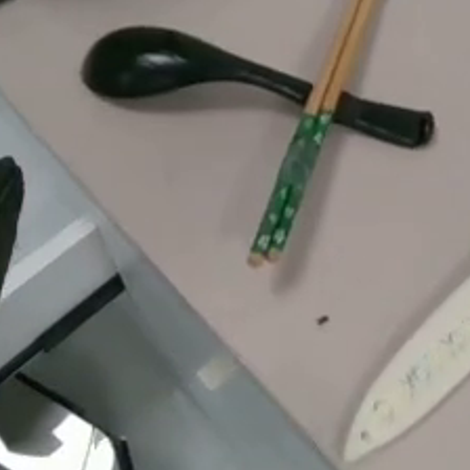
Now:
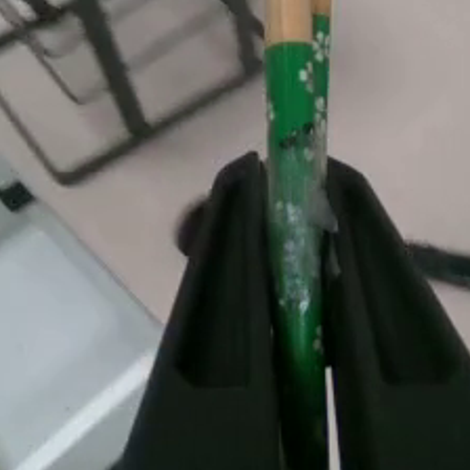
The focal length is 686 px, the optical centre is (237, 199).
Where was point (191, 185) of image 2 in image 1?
[106, 21]
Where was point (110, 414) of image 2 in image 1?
[39, 273]
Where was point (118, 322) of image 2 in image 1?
[59, 190]
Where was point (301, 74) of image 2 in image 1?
moved
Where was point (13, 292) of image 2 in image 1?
out of view
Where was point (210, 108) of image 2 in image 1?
out of view
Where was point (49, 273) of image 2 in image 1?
out of view
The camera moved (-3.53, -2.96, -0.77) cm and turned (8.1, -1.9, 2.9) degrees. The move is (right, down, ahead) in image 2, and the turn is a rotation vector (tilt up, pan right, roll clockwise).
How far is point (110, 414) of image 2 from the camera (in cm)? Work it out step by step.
Same point in image 1: (39, 273)
Lens distortion: small
With the camera's turn undone = (39, 273) rotated by (-8.1, 1.9, -2.9) degrees = (65, 382)
Parallax in x = 65 - 110 = -45 px
Pixels from centre = 65 - 237 = -172 px
Depth = (focal length × move right - pixels from centre × move ahead) / parallax = (686 × (-3.53) - (-172) × (-0.77)) / (-45) = (-2421.58 - 132.44) / (-45) = -2554.02 / (-45) = 56.8 cm
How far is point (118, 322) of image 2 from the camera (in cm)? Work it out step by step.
Same point in image 1: (59, 190)
Lens distortion: small
With the camera's turn undone = (59, 190) rotated by (-8.1, 1.9, -2.9) degrees = (84, 296)
Parallax in x = 84 - 118 = -34 px
Pixels from centre = 84 - 237 = -153 px
Depth = (focal length × move right - pixels from centre × move ahead) / parallax = (686 × (-3.53) - (-153) × (-0.77)) / (-34) = (-2421.58 - 117.81) / (-34) = -2539.39 / (-34) = 74.7 cm
